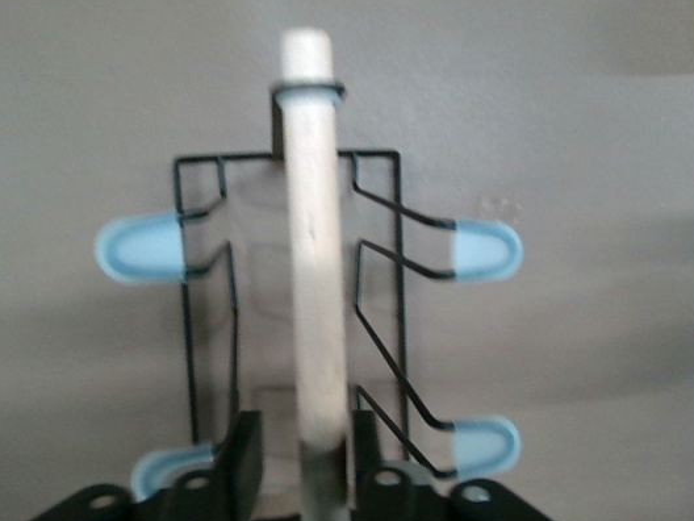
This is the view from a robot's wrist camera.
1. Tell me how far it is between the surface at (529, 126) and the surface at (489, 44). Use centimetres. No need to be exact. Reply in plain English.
Best guess: 6 cm.
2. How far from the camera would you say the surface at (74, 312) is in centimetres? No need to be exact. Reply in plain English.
Somewhere near 30 cm.
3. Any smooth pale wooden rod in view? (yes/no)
yes
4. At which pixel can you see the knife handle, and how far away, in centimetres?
I can't tell, because I don't see any knife handle.
